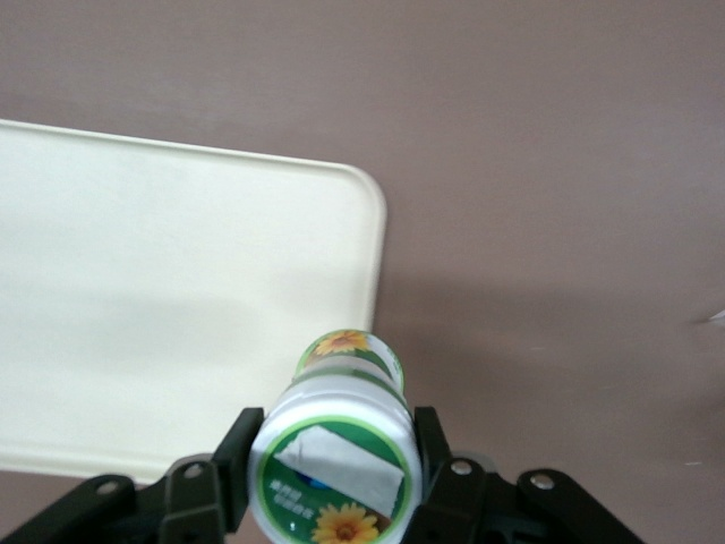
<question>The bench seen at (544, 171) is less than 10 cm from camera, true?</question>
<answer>no</answer>
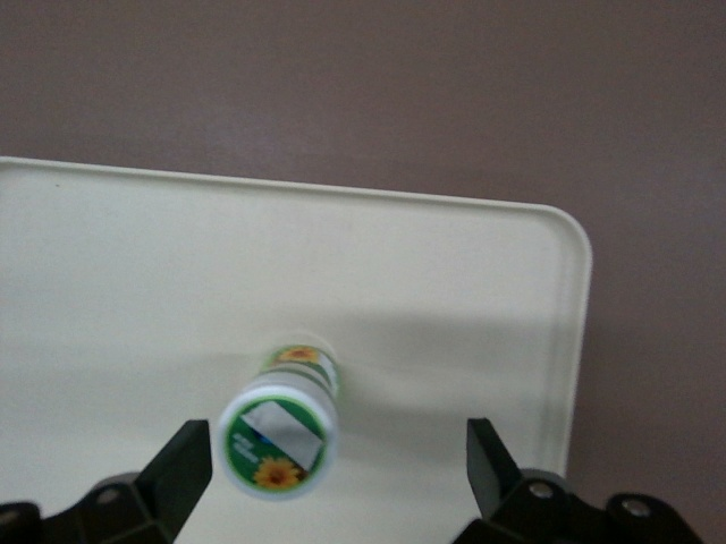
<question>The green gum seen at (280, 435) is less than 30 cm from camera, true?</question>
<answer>yes</answer>
